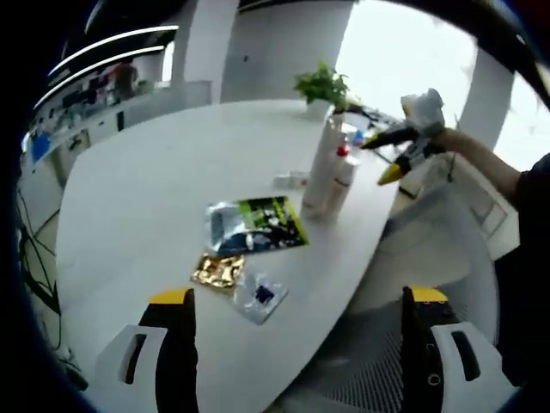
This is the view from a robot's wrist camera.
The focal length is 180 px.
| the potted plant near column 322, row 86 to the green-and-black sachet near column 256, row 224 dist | 0.951 meters |
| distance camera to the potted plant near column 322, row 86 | 0.854 meters |
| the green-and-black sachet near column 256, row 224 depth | 0.298 meters |
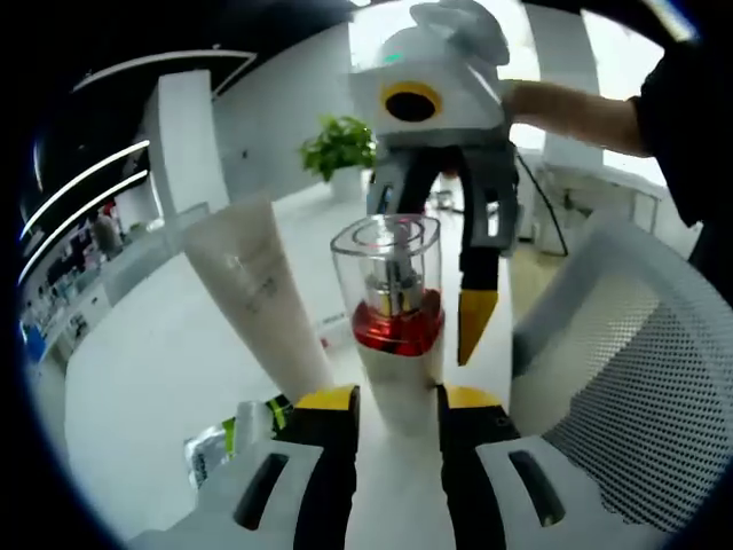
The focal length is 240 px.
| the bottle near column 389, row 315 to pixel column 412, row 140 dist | 0.099 meters |
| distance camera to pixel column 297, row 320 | 0.124 meters |
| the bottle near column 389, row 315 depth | 0.084 meters |
